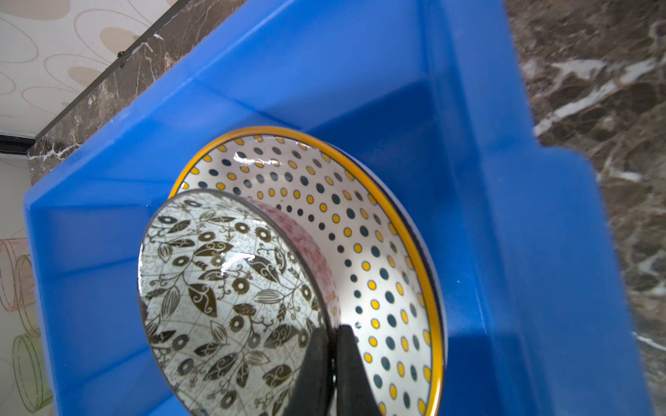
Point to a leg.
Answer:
not in the image
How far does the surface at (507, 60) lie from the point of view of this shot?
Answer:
about 5.4 centimetres
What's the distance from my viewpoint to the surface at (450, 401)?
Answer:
about 15.0 centimetres
